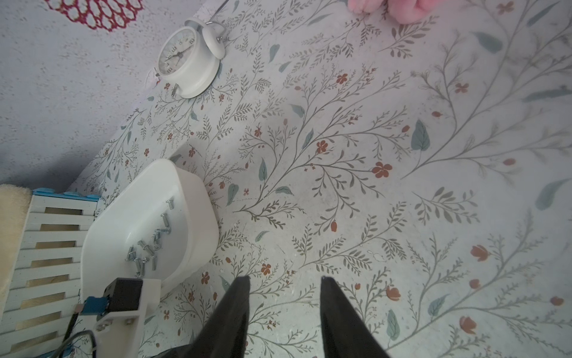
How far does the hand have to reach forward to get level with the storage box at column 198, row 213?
15.2 centimeters more.
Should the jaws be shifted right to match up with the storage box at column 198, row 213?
No
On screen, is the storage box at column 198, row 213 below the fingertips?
No.
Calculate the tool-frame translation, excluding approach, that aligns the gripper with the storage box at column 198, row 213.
You'd move 11.4 centimeters left and 7.2 centimeters down.
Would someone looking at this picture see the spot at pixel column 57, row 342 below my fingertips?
Yes.
